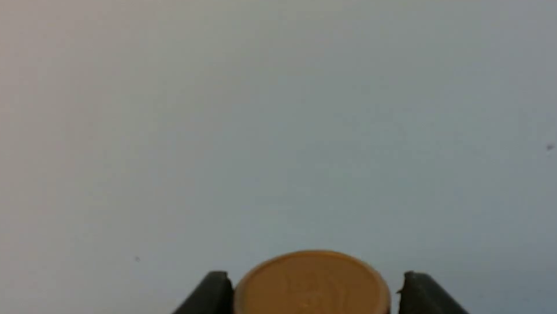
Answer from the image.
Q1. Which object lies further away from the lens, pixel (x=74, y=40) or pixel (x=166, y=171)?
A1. That's pixel (x=166, y=171).

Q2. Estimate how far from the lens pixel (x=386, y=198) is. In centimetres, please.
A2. Maybe 30.9 cm.

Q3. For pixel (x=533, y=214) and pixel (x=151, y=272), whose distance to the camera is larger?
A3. Pixel (x=533, y=214) is the more distant one.

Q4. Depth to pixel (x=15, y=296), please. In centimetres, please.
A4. Maybe 28.7 cm.

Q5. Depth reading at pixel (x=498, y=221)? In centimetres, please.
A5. I'd say 33.7 cm.

